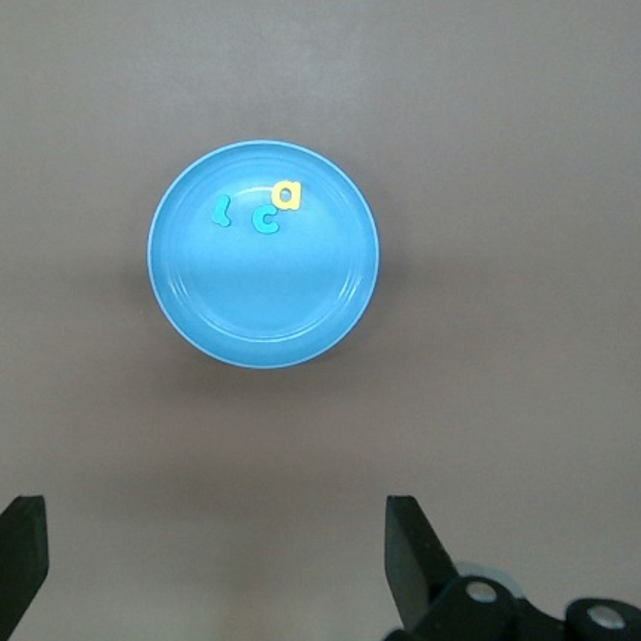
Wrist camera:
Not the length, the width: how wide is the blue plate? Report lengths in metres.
It's about 0.198 meters across.
